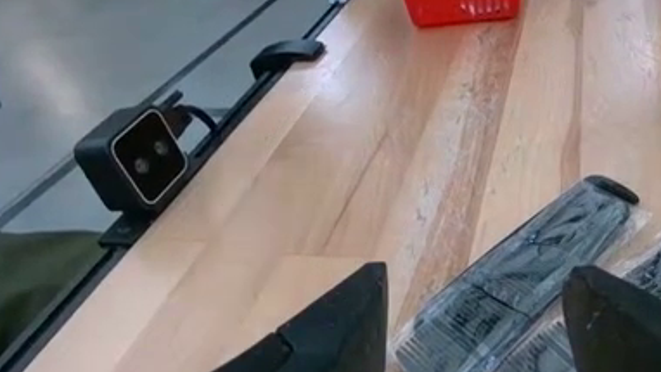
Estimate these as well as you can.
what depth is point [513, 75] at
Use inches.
About 14.9 in.
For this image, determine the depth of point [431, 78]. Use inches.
It's about 15.9 in away.
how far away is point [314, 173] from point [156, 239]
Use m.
Around 0.093 m.
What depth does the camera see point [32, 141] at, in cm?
Around 235.5 cm.
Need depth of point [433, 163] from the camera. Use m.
Depth: 0.319 m.
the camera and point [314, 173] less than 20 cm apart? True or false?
False.
